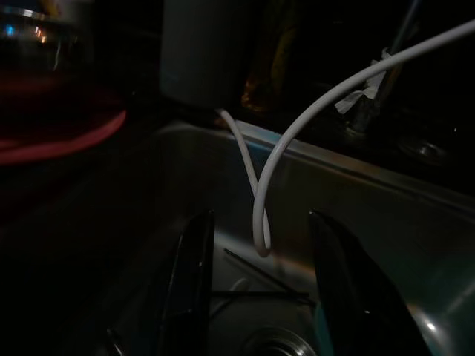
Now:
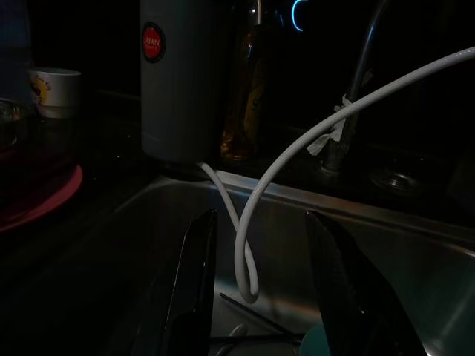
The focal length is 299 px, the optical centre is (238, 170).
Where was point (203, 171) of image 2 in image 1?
[222, 119]
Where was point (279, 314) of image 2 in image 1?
[284, 271]
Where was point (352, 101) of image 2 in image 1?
[391, 55]
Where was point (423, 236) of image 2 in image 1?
[446, 209]
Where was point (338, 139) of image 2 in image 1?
[372, 97]
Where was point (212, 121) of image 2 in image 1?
[237, 64]
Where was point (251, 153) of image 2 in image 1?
[273, 106]
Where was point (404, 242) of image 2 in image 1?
[424, 213]
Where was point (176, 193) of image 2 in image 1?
[191, 139]
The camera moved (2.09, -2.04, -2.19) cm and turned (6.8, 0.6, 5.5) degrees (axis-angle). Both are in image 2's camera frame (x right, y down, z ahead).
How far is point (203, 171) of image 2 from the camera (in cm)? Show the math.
Match in image 1: (222, 119)
Lens distortion: small
With the camera's turn undone = (222, 119) rotated by (-6.8, -0.6, -5.5) degrees = (216, 157)
Parallax in y = 157 − 171 = -14 px
Pixels from centre = 157 − 170 = -13 px
Depth = (focal length × move down − pixels from centre × move ahead) / parallax = (299 × (-2.04) − (-13) × (-2.19)) / (-14) = (-609.96 − 28.47) / (-14) = -638.43 / (-14) = 45.6 cm
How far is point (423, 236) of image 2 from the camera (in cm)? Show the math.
Match in image 1: (446, 209)
Lens distortion: small
With the camera's turn undone = (446, 209) rotated by (-6.8, -0.6, -5.5) degrees = (450, 225)
Parallax in x = 450 − 423 = 27 px
Pixels from centre = 450 − 238 = 212 px
Depth = (focal length × move right − pixels from centre × move ahead) / parallax = (299 × 2.09 − 212 × (-2.19)) / 27 = (624.91 − (-464.28)) / 27 = 1089.19 / 27 = 40.3 cm
